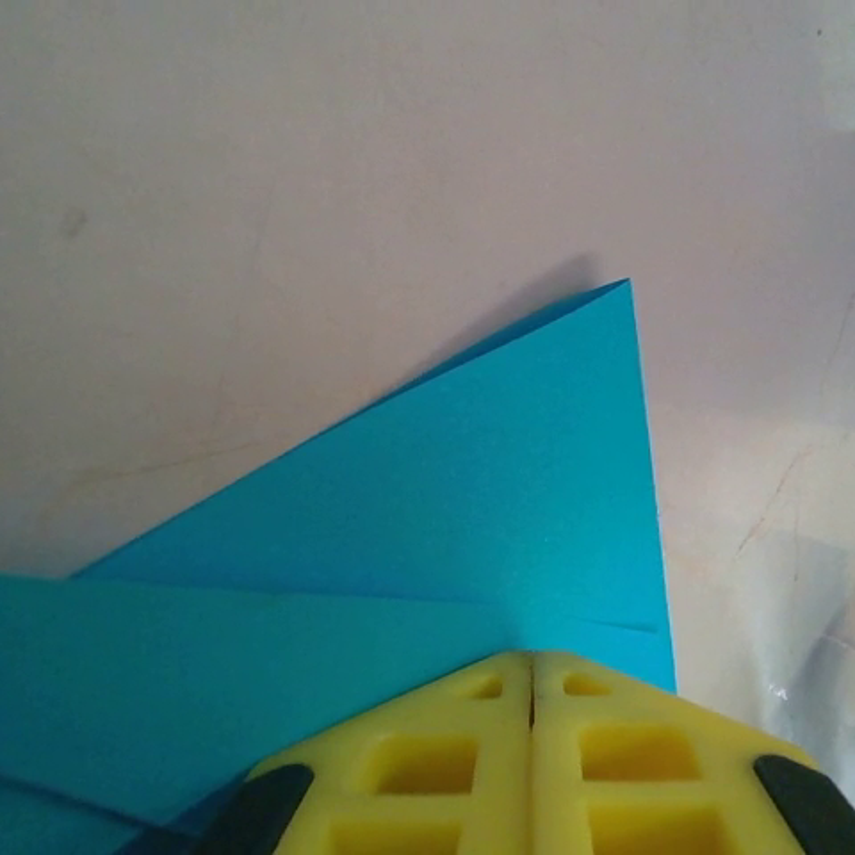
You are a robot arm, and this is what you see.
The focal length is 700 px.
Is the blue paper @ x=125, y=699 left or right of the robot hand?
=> left
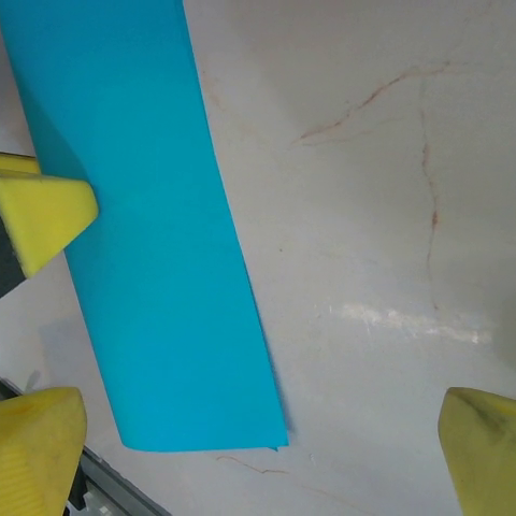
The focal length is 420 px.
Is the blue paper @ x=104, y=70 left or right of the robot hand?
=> left
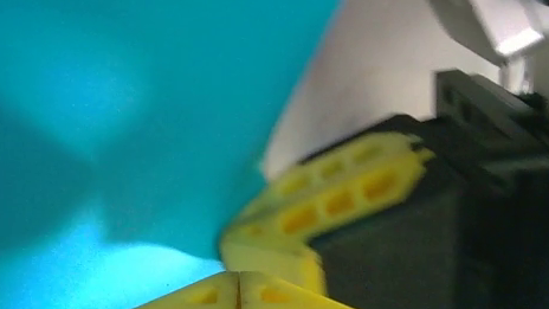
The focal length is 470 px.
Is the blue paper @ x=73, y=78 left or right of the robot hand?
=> left
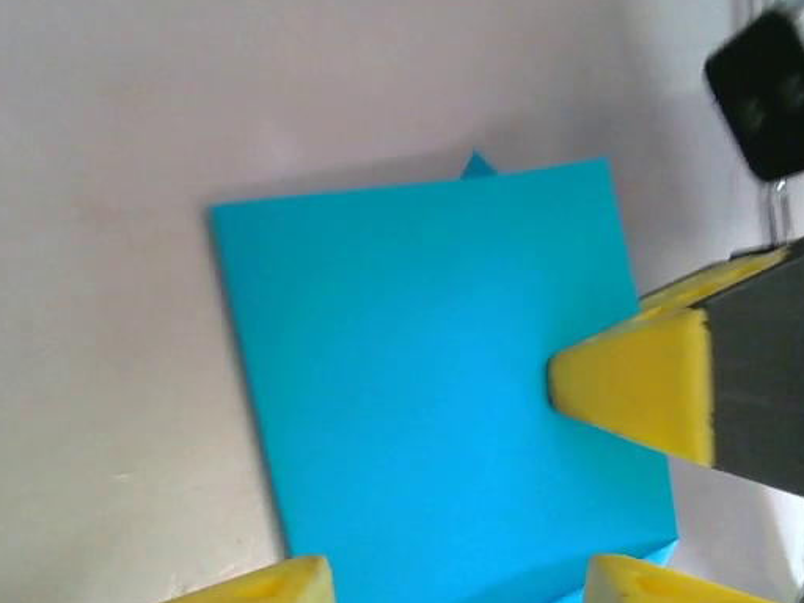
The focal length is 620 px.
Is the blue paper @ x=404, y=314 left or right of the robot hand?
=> left
